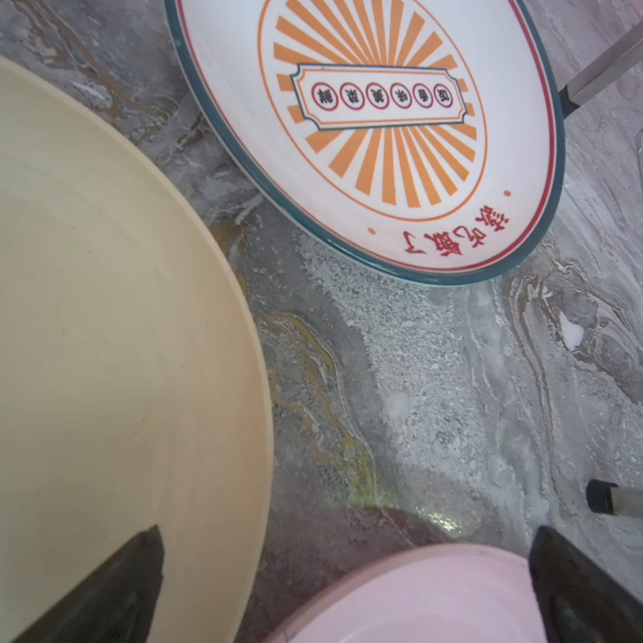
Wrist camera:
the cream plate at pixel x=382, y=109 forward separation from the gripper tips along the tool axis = 14.2 cm
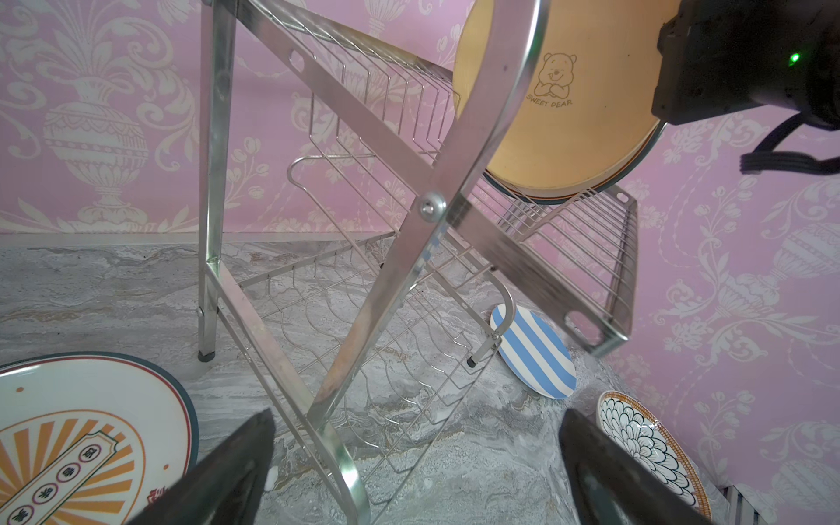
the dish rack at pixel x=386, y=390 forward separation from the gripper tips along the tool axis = 22.2 cm
